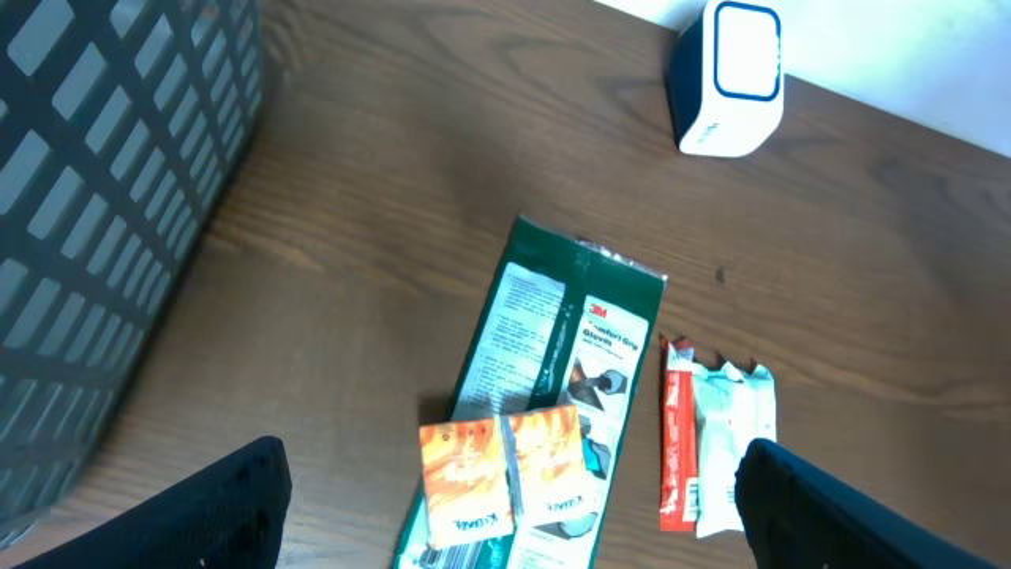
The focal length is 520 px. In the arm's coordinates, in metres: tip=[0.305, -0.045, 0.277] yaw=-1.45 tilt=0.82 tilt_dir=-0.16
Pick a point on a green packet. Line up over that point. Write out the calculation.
Green packet: pixel (556, 353)
Spot straight below the gripper: (390, 457)
Offset right in the picture ~ 0.120 m
Offset up in the picture ~ 0.079 m
Picture right, in the arm's axes = (cos(yaw), sin(yaw)) = (cos(-1.45), sin(-1.45)) = (0.121, -0.993)
Picture up, in the arm's axes = (-sin(yaw), cos(yaw)) = (0.993, 0.121)
Move = offset right * picture right + offset up * picture up = 0.120 * (0.121, -0.993) + 0.079 * (0.993, 0.121) = (0.093, -0.110) m
Target = tip + move = (0.305, -0.045) + (0.093, -0.110) = (0.398, -0.155) m
Length of the move = sqrt(0.093**2 + (-0.110)**2) = 0.144 m
Lined up already (within 0.02 m)? 0.144 >= 0.02, so no
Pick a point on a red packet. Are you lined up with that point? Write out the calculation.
Red packet: pixel (680, 490)
Spot straight below the gripper: (390, 457)
Offset right in the picture ~ 0.221 m
Offset up in the picture ~ -0.022 m
Picture right, in the arm's axes = (cos(yaw), sin(yaw)) = (cos(-1.45), sin(-1.45)) = (0.121, -0.993)
Picture up, in the arm's axes = (-sin(yaw), cos(yaw)) = (0.993, 0.121)
Move = offset right * picture right + offset up * picture up = 0.221 * (0.121, -0.993) + (-0.022) * (0.993, 0.121) = (0.005, -0.222) m
Target = tip + move = (0.305, -0.045) + (0.005, -0.222) = (0.310, -0.267) m
Length of the move = sqrt(0.005**2 + (-0.222)**2) = 0.222 m
Lined up (within 0.02 m)? 0.222 >= 0.02, so no
